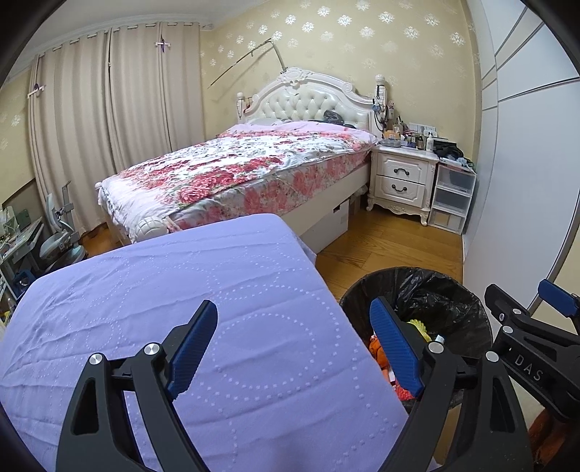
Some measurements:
If you measured from the camera, would the point at column 288, row 318 or the point at column 193, row 236 be closer?
The point at column 288, row 318
If you measured from the camera, would the point at column 203, row 332 or the point at column 423, row 366 be closer?
The point at column 423, row 366
If you measured from the camera, would the point at column 232, row 279 or the point at column 141, row 228 be closer?
The point at column 232, row 279
